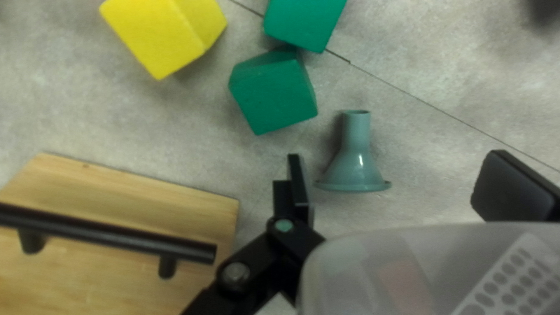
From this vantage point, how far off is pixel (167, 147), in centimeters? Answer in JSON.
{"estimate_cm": 22.9}
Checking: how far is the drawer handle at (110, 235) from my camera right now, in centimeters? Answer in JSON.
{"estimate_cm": 17.3}
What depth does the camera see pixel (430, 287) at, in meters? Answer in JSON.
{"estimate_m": 0.067}
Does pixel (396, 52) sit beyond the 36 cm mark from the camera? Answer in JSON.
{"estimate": false}
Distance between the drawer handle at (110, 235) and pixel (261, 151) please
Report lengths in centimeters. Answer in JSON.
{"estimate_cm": 10.8}
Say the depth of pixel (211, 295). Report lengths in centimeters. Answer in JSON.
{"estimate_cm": 9.6}
